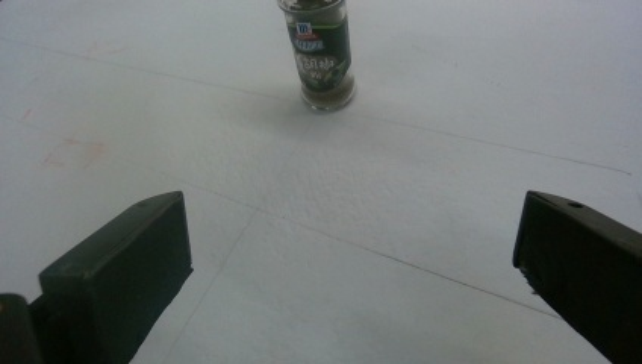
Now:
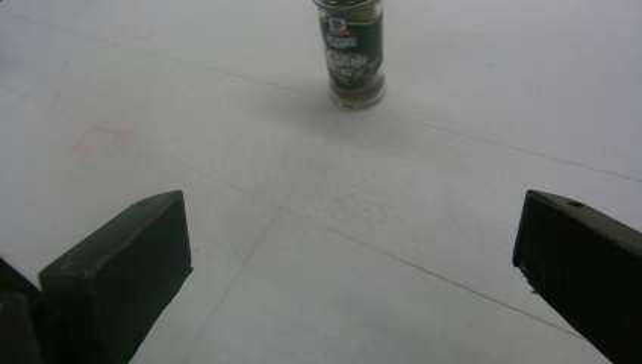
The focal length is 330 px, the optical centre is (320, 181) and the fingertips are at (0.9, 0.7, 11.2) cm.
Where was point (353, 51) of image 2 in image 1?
[321, 54]
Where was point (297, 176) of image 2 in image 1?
[272, 177]
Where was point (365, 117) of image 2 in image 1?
[337, 118]
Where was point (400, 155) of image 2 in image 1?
[372, 152]
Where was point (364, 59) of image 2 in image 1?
[332, 61]
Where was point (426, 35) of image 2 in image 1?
[393, 39]
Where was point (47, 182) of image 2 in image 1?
[18, 197]
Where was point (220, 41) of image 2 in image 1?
[193, 52]
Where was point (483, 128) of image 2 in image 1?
[450, 123]
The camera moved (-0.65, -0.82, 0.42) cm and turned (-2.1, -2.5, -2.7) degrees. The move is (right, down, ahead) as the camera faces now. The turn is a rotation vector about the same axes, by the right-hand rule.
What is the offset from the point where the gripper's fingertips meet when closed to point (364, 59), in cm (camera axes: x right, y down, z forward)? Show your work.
In image 1: (332, 61)
Lens distortion: small
Without the rotation = (332, 61) rotated by (2.1, 2.5, 2.7) degrees = (353, 48)
Parallax in x = 353 − 364 = -11 px
Pixels from centre = 353 − 320 = 33 px
Depth = (focal length × move right − pixels from centre × move ahead) ÷ parallax = (330 × (-0.65) − 33 × 0.42) ÷ (-11) = (-214.5 − 13.86) ÷ (-11) = -228.36 ÷ (-11) = 20.8 cm
Right of the camera = (x − centre x) × depth ÷ focal length = (364 − 320) × 20.8 ÷ 330 = 2.8 cm
Down from the camera = (y − centre y) × depth ÷ focal length = (59 − 181) × 20.8 ÷ 330 = -7.7 cm
Offset = (right, down, depth) − fingertips = (2.8, -7.7, 20.8) − (0.9, 0.7, 11.2) = (1.9, -8.4, 9.6) cm
Between the fingers? no
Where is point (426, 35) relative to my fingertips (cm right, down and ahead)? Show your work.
In image 1: (393, 39)
Lens distortion: small
Without the rotation = (393, 39) rotated by (2.1, 2.5, 2.7) degrees = (417, 27)
Parallax in x = 417 − 426 = -9 px, too small to triangulate
Estimated depth ≈ 26.7 cm
Right of the camera = (x − centre x) × depth ÷ focal length = (426 − 320) × 26.7 ÷ 330 = 8.6 cm
Down from the camera = (y − centre y) × depth ÷ focal length = (35 − 181) × 26.7 ÷ 330 = -11.8 cm
Offset = (right, down, depth) − fingertips = (8.6, -11.8, 26.7) − (0.9, 0.7, 11.2) = (7.7, -12.5, 15.5) cm
Between the fingers? no
